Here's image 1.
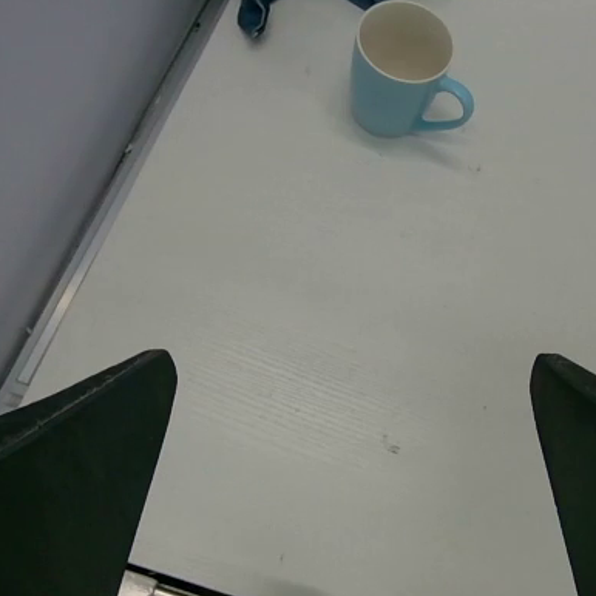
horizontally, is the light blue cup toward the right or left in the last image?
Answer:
Right
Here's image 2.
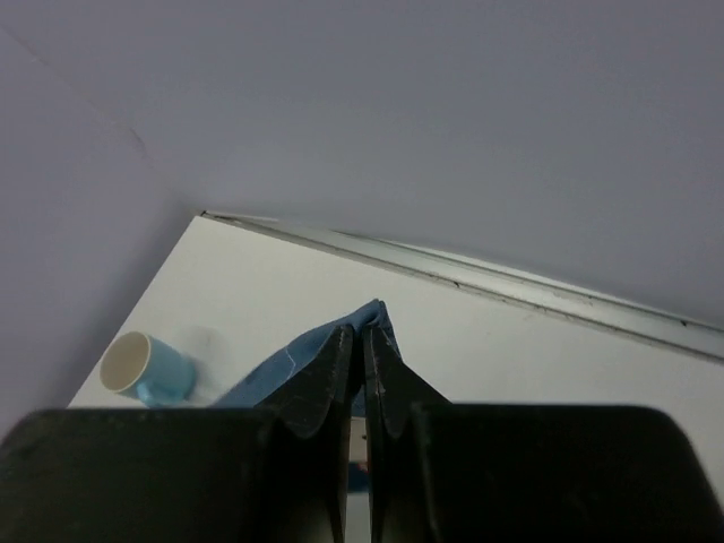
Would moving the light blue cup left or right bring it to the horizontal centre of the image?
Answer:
Right
